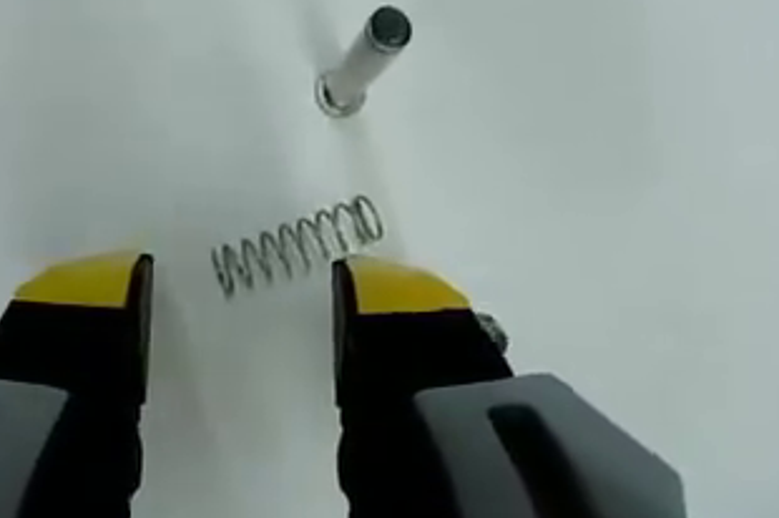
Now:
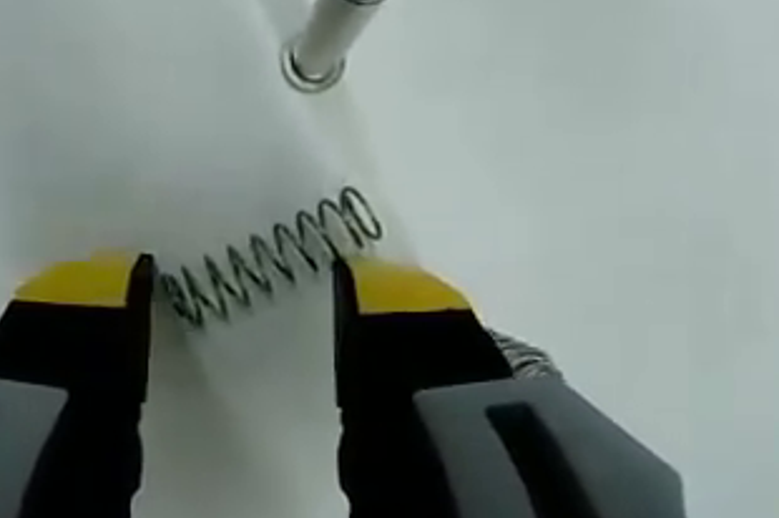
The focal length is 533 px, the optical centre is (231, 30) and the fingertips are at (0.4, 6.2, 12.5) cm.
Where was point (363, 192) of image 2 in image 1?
[373, 201]
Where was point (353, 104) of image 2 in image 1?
[369, 132]
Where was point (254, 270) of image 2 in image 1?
[271, 256]
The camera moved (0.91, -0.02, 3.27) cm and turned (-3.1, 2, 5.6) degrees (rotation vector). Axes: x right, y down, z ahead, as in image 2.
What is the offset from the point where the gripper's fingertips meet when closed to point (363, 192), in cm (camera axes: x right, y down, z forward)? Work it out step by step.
Match in image 1: (373, 201)
Lens distortion: too large to triangulate
Depth ≈ 13.2 cm
Right of the camera ≈ 3.4 cm
Down from the camera ≈ 4.2 cm
Offset = (right, down, depth) − fingertips = (3.4, 4.2, 13.2) − (0.4, 6.2, 12.5) = (3.0, -2.0, 0.7) cm
Between the fingers? no
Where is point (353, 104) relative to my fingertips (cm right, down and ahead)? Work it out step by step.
Match in image 1: (369, 132)
Lens distortion: too large to triangulate
Depth ≈ 14.0 cm
Right of the camera = (x − centre x) × depth ÷ focal length = (353 − 231) × 14.0 ÷ 533 = 3.2 cm
Down from the camera = (y − centre y) × depth ÷ focal length = (104 − 30) × 14.0 ÷ 533 = 1.9 cm
Offset = (right, down, depth) − fingertips = (3.2, 1.9, 14.0) − (0.4, 6.2, 12.5) = (2.8, -4.3, 1.5) cm
Between the fingers? no
